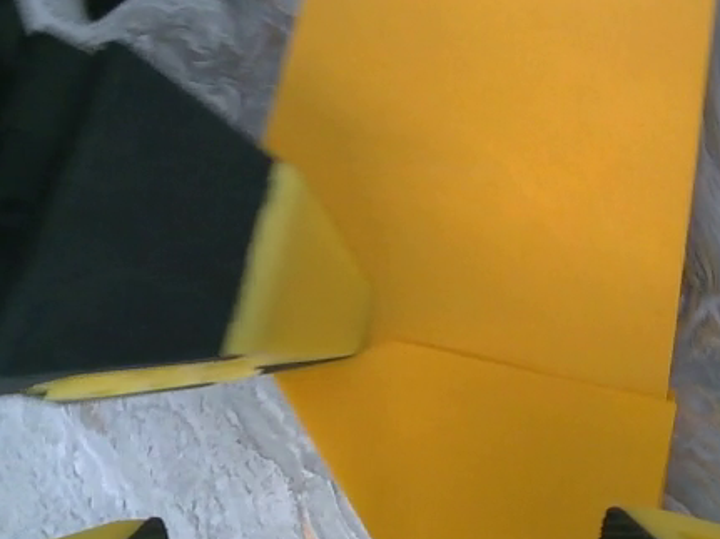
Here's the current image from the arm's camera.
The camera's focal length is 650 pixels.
Seen from the camera, the spot at (436, 493) lies at a depth of 140 millimeters.
The nearer to the camera, of the spot at (578, 37) and the spot at (134, 349), is the spot at (134, 349).
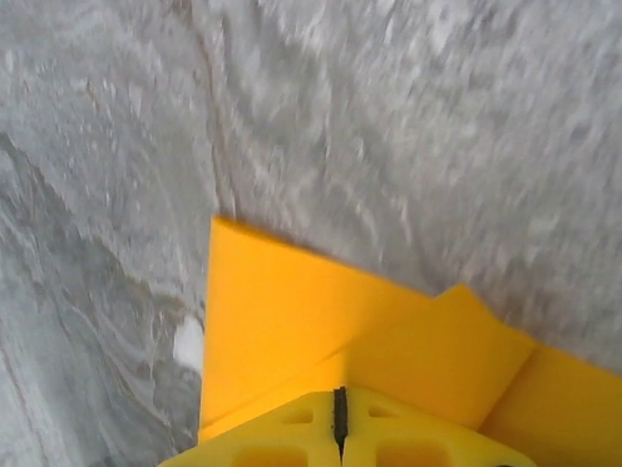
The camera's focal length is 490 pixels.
Seen from the camera, the spot at (577, 448) lies at a depth of 66 millimeters.
The nearer to the camera, of the spot at (401, 160) and the spot at (585, 152), is the spot at (585, 152).
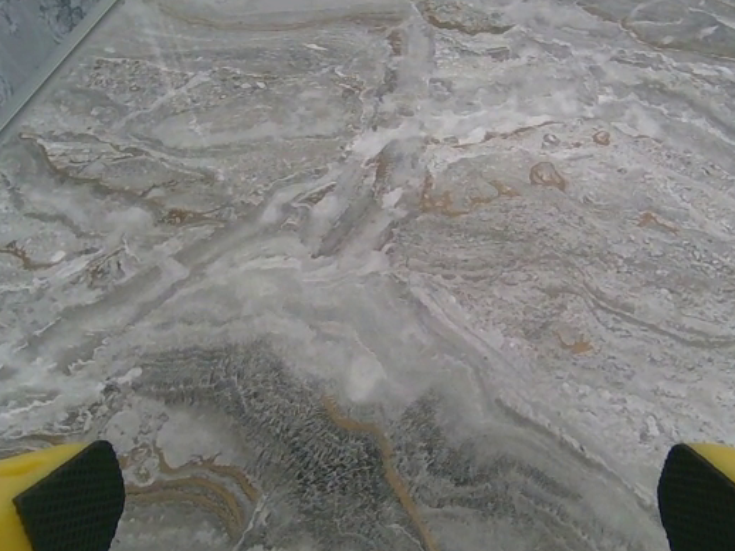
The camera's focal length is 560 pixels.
Seen from the camera, the spot at (534, 276) lies at a depth of 188 millimeters.
The nearer to the camera, of the spot at (576, 480) and the spot at (508, 108), is the spot at (576, 480).
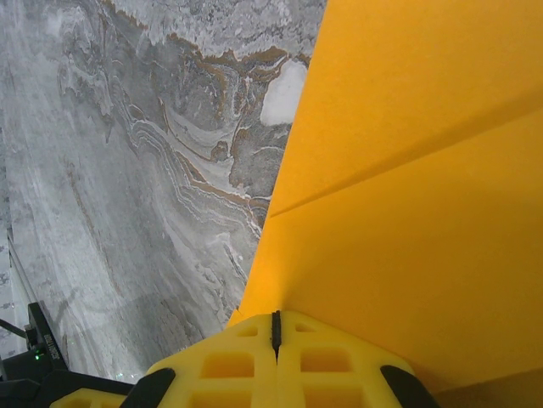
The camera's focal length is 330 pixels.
Seen from the camera, the spot at (167, 198) lies at a depth of 139 millimeters.
The nearer to the camera, of the spot at (221, 67) and the spot at (243, 322), is the spot at (243, 322).
